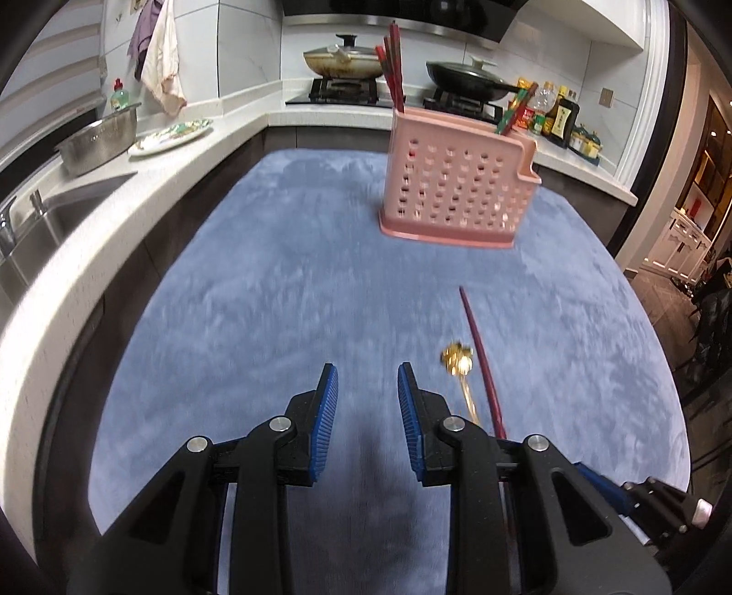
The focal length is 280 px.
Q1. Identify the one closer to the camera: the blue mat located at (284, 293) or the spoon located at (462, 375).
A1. spoon

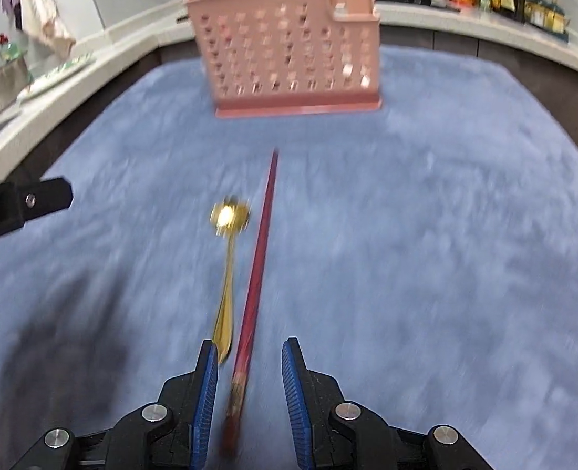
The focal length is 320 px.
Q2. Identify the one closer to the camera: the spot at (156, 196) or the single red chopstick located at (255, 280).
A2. single red chopstick located at (255, 280)

